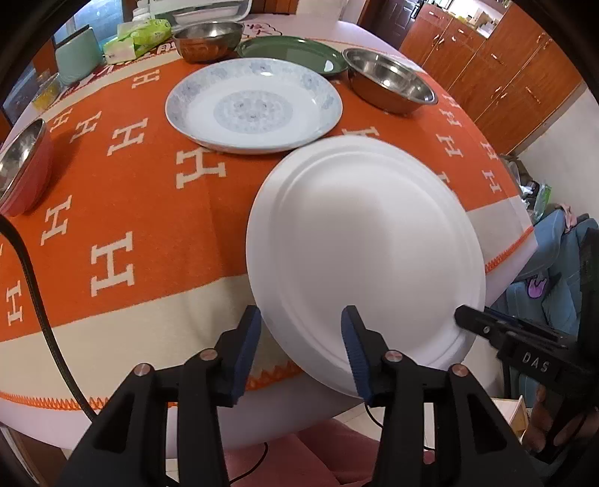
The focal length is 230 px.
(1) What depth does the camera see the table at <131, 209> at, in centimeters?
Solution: 15.4
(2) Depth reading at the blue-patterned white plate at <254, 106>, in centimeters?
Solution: 20.7
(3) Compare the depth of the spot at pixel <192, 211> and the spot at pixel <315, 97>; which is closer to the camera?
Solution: spot at pixel <192, 211>
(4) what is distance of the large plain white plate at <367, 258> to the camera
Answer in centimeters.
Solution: 17.4
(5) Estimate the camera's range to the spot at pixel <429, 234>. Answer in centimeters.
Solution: 19.5
